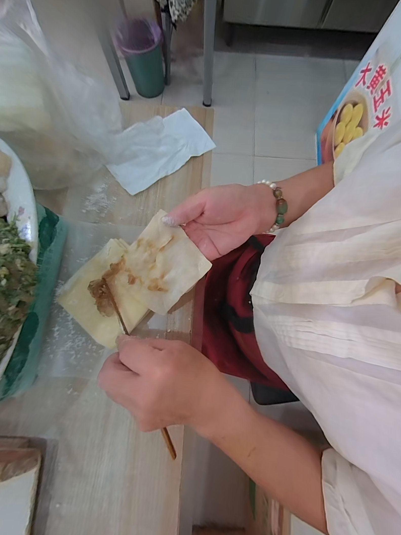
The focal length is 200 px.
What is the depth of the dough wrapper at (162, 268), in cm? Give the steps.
Opposite edges: (188, 236), (132, 292)
True span ≈ 9.4 cm
Span in pixels = √((188 − 132)² + (292 − 236)²) = 79 px
Distance from the camera = focal length × true span ÷ span in pixels = 200 × 9.4 ÷ 79 = 23.8 cm
